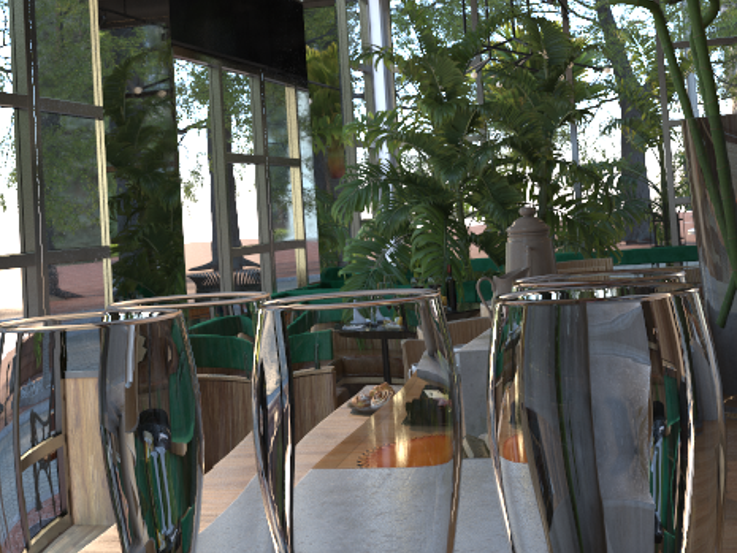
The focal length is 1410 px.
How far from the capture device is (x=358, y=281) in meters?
10.9

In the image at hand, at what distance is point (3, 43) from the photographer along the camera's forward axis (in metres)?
7.14

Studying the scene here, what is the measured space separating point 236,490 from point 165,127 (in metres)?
7.46

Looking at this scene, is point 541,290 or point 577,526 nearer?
point 577,526

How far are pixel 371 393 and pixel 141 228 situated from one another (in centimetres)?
713

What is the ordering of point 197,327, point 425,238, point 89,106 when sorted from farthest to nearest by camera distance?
1. point 425,238
2. point 89,106
3. point 197,327

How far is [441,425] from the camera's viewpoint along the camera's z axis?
688 millimetres

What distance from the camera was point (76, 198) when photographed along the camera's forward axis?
7.30 meters

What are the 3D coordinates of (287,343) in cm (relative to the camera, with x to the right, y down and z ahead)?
(-4, 3, 68)

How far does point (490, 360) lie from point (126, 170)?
23.0 ft

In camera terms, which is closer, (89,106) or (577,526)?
(577,526)

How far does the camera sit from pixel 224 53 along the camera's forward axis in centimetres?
1004

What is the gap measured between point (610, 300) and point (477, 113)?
10.7m

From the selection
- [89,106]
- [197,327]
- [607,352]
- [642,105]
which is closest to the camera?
[607,352]

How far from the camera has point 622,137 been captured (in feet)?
48.3

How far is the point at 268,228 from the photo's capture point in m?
11.2

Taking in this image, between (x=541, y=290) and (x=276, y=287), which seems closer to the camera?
(x=541, y=290)

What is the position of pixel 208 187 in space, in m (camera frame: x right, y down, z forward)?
(-1.14, -0.64, 10.03)

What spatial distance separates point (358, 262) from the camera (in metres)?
11.0

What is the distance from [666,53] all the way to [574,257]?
12374mm

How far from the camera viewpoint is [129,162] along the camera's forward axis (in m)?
7.55

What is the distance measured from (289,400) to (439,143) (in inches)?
421

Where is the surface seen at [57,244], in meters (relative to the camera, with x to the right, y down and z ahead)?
(-1.61, -0.17, 7.34)
